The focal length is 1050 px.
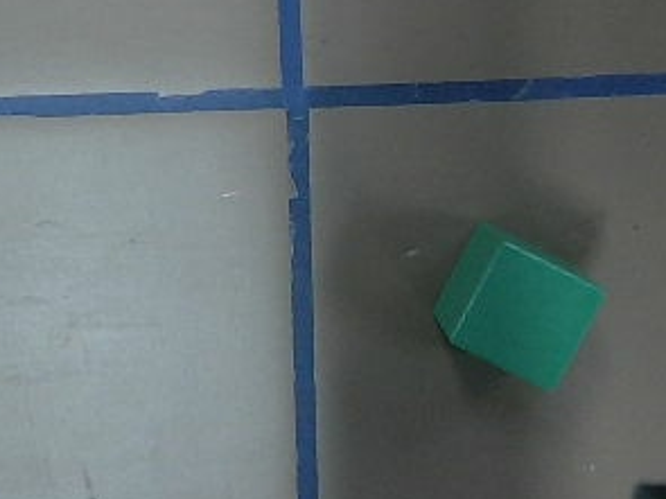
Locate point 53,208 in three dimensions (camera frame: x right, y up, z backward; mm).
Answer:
(-130, 18, -476)

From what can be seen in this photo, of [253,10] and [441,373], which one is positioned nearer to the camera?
[253,10]

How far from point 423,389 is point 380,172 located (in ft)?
0.343

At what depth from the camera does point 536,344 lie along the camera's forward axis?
451mm

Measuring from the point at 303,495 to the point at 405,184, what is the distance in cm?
15.6

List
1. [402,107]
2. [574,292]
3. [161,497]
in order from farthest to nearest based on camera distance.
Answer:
[161,497]
[402,107]
[574,292]

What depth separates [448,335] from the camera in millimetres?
455

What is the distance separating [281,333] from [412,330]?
0.200ft

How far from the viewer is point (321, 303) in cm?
49.5

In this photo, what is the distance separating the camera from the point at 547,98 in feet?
1.583

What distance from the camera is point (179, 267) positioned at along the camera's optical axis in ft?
1.596

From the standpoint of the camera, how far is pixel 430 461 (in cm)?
51.4

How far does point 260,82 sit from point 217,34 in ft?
0.095

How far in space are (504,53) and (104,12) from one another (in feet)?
0.596

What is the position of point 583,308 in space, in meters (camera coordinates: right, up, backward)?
(0.102, -0.023, -0.449)

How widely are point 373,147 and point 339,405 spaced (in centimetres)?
12.3

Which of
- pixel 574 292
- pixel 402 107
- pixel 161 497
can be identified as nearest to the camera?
pixel 574 292

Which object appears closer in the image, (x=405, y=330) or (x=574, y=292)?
(x=574, y=292)

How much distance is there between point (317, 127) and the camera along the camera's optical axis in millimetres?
477

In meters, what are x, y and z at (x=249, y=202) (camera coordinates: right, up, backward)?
(-0.038, 0.022, -0.482)

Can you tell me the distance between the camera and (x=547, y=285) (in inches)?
17.57

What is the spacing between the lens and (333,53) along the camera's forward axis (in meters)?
0.471

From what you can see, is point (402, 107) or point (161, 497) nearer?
point (402, 107)
